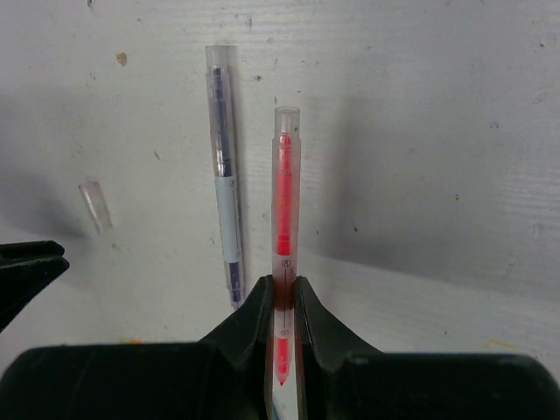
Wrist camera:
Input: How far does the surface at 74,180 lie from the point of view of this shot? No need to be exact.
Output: Around 21 centimeters
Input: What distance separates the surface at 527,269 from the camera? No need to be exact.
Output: Around 13 centimeters
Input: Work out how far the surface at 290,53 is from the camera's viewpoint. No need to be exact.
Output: Around 13 centimeters
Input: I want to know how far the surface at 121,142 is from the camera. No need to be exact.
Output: Around 18 centimeters
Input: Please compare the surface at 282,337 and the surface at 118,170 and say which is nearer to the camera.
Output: The surface at 282,337
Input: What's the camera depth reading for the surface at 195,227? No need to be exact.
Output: Around 19 centimeters
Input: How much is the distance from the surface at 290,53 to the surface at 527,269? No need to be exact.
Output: Around 12 centimeters
